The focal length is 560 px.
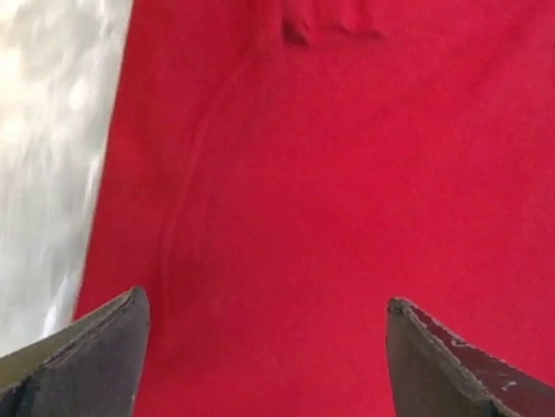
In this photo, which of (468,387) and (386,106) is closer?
(468,387)

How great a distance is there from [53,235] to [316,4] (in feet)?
0.72

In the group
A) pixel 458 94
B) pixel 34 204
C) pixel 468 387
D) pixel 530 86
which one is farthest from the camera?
pixel 530 86

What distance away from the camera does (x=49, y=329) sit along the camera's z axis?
0.32 metres

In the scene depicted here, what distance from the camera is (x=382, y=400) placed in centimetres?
43.8

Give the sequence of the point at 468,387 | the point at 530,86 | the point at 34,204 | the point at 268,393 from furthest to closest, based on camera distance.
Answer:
the point at 530,86, the point at 268,393, the point at 34,204, the point at 468,387

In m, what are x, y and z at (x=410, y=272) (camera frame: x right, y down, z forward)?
(0.105, 0.051, 0.437)

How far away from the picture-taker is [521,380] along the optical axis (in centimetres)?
8.9

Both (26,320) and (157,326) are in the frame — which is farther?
(157,326)

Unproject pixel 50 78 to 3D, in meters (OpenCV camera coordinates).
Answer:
(-0.121, -0.069, 0.303)

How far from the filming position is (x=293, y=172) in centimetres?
37.7

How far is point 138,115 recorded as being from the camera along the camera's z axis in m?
0.32

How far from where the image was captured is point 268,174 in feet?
1.21

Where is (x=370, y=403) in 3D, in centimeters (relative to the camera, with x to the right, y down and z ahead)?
(7.4, 15.5, 43.3)

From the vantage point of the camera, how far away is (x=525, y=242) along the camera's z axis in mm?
502

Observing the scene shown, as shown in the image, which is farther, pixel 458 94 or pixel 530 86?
pixel 530 86

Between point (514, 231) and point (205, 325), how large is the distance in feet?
0.97

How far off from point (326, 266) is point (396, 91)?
0.14 meters

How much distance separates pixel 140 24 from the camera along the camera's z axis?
31.9cm

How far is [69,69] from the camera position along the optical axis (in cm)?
30.7

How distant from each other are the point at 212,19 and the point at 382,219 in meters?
0.19

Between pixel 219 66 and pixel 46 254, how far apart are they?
14.8cm

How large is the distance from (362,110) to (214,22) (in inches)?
4.83
